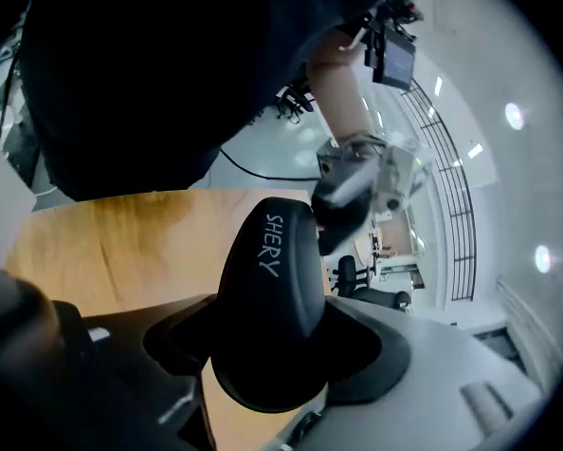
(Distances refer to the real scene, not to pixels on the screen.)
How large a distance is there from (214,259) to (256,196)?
229mm

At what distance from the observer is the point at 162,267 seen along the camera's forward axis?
0.22 meters

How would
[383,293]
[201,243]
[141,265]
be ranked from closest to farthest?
[141,265] → [201,243] → [383,293]

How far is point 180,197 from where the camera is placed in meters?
0.27

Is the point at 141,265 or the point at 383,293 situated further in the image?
the point at 383,293

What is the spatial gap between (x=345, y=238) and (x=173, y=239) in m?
0.30

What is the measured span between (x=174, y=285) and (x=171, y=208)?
0.15m

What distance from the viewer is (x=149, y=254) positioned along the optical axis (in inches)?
7.95

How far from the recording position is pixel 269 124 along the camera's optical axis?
2107 mm

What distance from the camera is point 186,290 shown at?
241 millimetres

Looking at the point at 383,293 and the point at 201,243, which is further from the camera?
the point at 383,293

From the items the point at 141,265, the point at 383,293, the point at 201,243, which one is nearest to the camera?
the point at 141,265

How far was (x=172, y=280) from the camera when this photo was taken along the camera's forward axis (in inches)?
8.84

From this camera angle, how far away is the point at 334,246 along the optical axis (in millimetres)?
164

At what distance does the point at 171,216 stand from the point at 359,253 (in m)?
1.50

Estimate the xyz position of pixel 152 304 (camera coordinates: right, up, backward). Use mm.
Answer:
(-235, -145, -185)

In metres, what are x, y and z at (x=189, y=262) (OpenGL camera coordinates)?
(-0.190, -0.076, -0.258)

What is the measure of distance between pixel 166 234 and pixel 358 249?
4.904 feet

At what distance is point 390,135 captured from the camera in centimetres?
308.8

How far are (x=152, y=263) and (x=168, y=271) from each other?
1.34 inches

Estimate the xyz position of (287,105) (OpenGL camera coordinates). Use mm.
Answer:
(164, 2575, -2587)

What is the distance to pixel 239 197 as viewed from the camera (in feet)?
1.28
